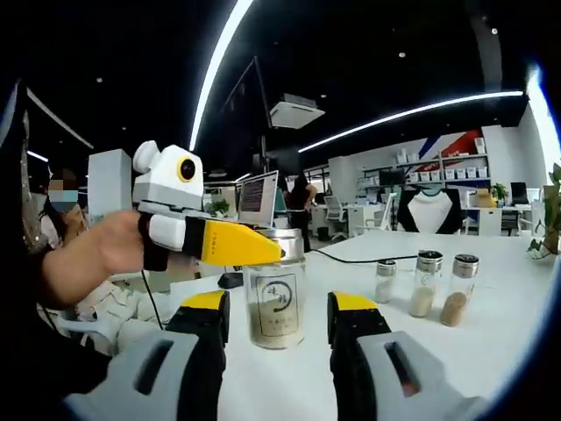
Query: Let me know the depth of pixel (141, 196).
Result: Approx. 145 mm.
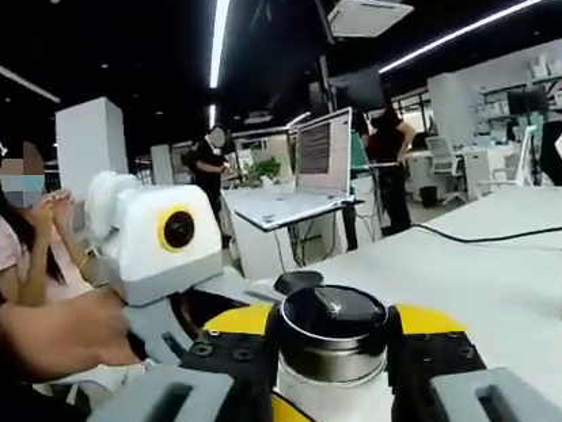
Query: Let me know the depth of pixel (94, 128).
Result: Approx. 4139 mm.
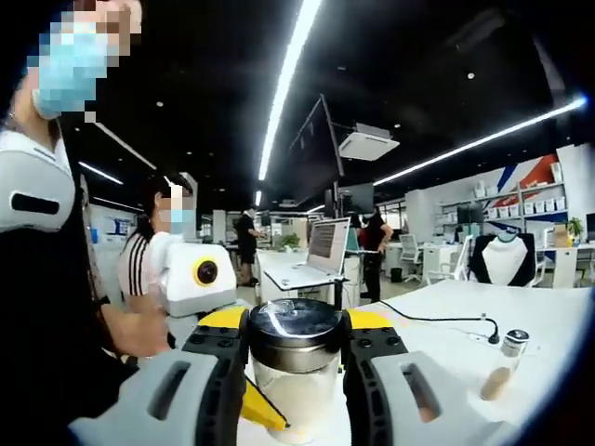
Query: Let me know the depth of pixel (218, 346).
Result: Approx. 65 mm.
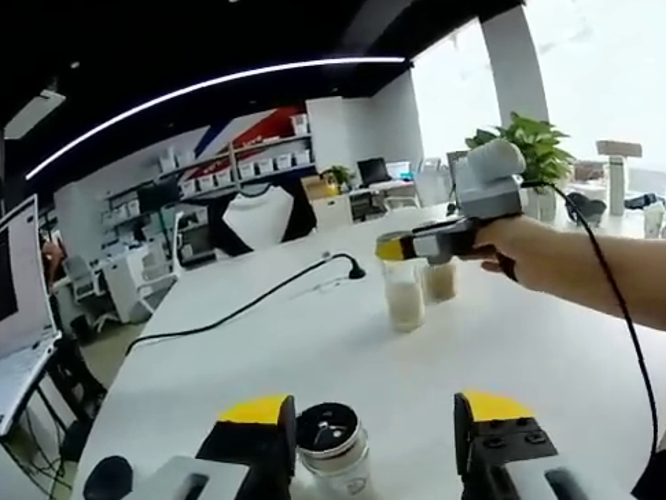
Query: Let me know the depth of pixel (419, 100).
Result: Approx. 3889 mm.
